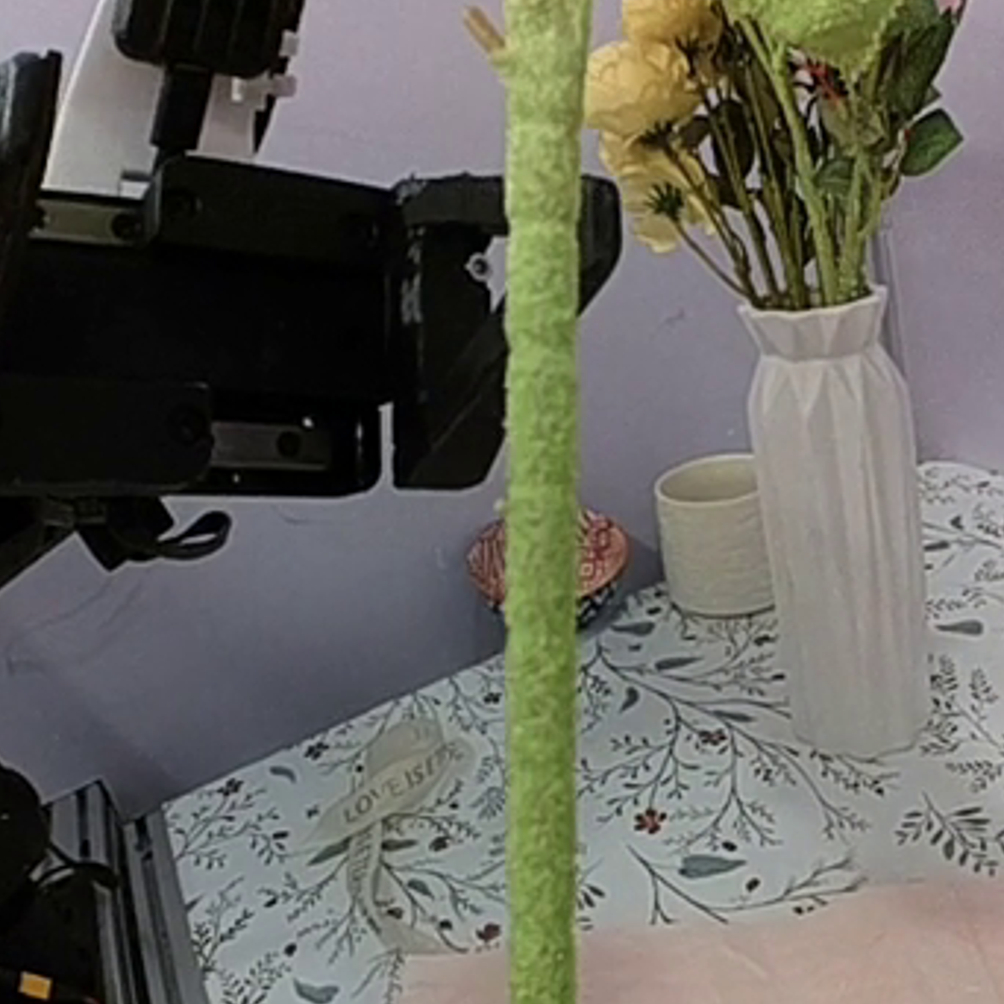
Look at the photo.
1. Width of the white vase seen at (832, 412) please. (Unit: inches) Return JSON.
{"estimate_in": 2.9}
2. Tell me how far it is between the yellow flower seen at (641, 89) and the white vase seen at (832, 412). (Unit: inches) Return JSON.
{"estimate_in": 6.8}
